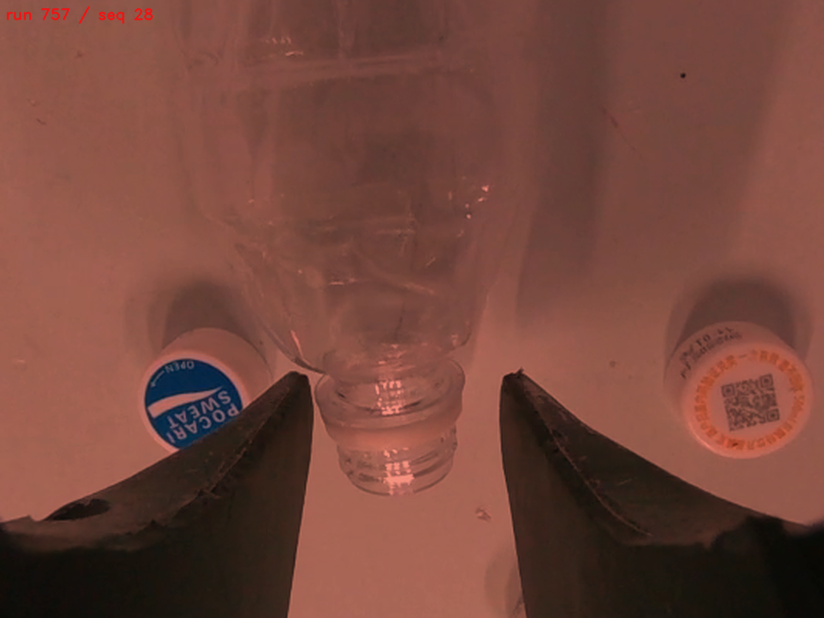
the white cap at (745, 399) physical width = 3 cm
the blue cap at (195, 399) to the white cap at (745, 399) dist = 13 cm
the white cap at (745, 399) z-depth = 15 cm
